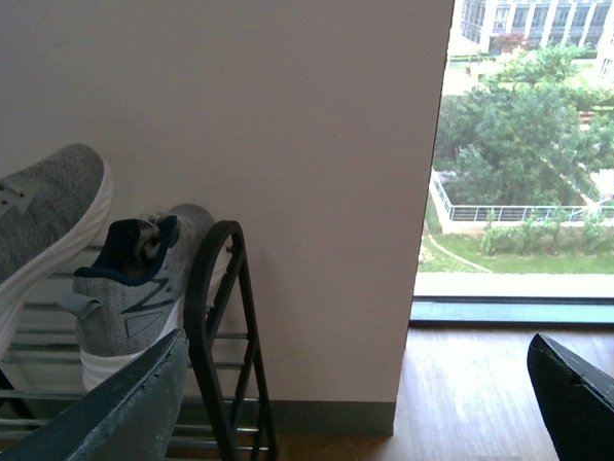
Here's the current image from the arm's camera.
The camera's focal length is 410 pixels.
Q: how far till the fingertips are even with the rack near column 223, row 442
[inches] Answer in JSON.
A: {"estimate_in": 8.4}
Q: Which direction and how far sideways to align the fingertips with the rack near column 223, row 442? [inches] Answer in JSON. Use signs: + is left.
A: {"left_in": 4.9}
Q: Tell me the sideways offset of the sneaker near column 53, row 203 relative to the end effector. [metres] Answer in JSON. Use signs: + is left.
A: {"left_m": 0.259}
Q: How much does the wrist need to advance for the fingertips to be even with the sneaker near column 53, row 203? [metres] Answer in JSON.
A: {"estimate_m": 0.270}
